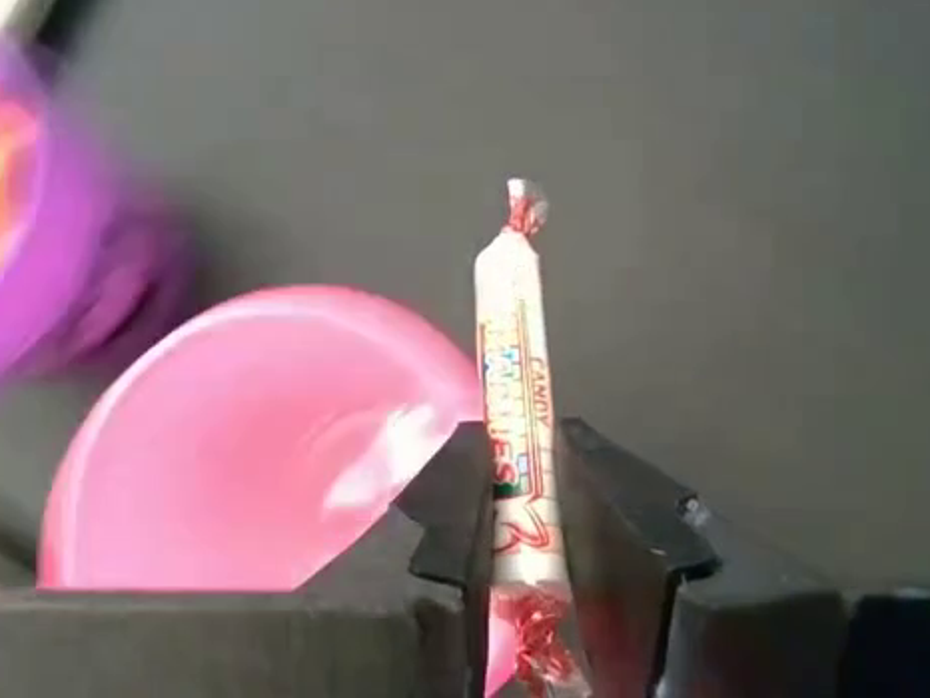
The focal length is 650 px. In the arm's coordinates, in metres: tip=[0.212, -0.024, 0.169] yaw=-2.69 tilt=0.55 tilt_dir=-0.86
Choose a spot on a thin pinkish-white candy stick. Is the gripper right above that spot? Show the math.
Thin pinkish-white candy stick: pixel (515, 381)
Where the gripper would land: (546, 462)
Error right in the picture ~ 0.001 m
Error up in the picture ~ 0.013 m
Picture right, in the arm's axes = (cos(yaw), sin(yaw)) = (cos(-2.69), sin(-2.69)) = (-0.900, -0.436)
Picture up, in the arm's axes = (-sin(yaw), cos(yaw)) = (0.436, -0.900)
Move = error right * picture right + error up * picture up = 0.001 * (-0.900, -0.436) + 0.013 * (0.436, -0.900) = (0.005, -0.012) m
Goal = tip + move = (0.212, -0.024) + (0.005, -0.012) = (0.217, -0.036) m
Length of the move = sqrt(0.005**2 + (-0.012)**2) = 0.013 m
Lined up (within 0.02 m)? 0.013 < 0.02, so yes
